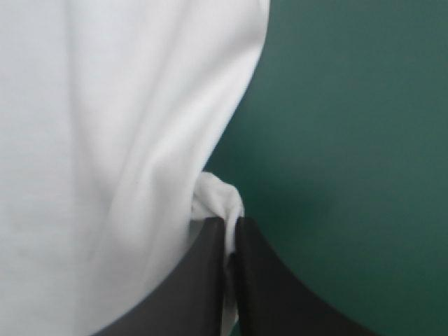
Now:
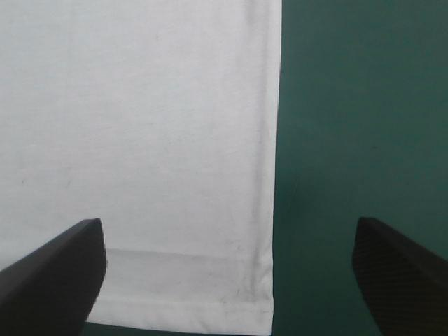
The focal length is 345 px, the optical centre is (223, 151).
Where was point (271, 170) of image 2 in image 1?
out of view
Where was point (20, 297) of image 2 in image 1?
on the gripper
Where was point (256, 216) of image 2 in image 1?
out of view
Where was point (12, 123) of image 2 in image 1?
out of view
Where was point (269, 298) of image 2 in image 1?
out of view
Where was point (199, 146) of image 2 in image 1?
out of view
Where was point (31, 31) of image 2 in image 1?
out of view
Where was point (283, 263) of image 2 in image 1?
out of view
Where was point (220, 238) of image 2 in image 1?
out of view
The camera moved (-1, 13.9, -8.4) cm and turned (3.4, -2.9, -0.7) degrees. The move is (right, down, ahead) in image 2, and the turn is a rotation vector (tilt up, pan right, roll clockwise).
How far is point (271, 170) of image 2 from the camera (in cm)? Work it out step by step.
In image 1: out of view, so can't triangulate
Depth ≈ 25.0 cm
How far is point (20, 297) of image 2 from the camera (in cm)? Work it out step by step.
In image 1: it moves with the camera, so can't triangulate
Depth ≈ 7.6 cm
